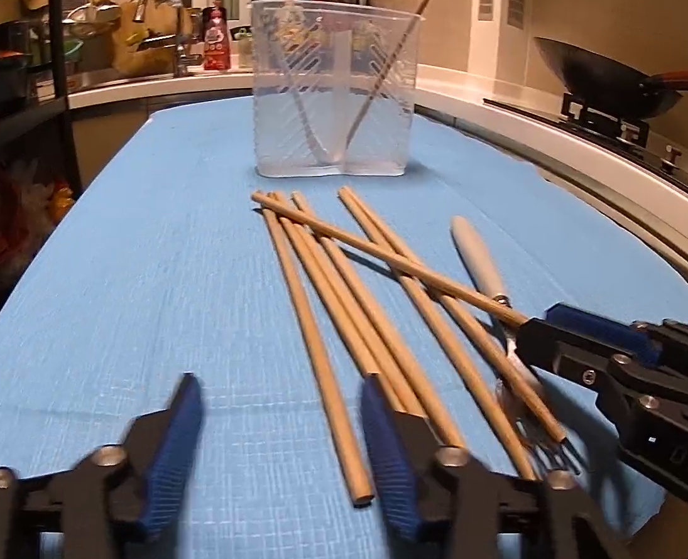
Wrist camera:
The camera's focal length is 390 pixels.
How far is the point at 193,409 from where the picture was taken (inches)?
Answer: 4.1 in
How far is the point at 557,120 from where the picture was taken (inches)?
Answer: 24.9 in
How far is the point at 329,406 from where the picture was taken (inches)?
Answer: 4.8 in
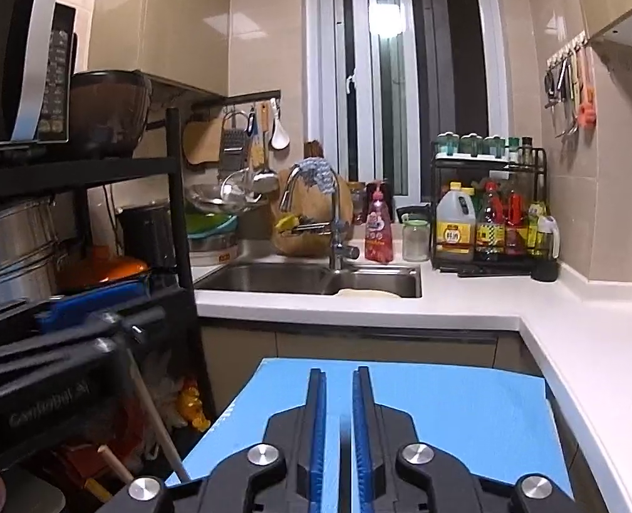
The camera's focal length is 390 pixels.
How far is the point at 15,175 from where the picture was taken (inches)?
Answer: 16.8 in
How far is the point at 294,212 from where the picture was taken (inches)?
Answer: 48.6 in
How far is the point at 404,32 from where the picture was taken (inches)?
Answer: 51.6 in
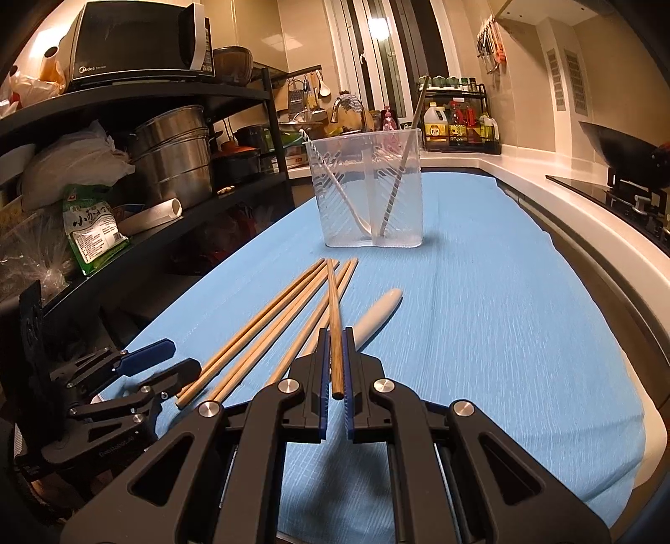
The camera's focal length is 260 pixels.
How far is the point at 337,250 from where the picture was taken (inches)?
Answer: 14.1 in
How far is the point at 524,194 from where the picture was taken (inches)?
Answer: 18.1 in
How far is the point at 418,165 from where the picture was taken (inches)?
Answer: 11.1 in
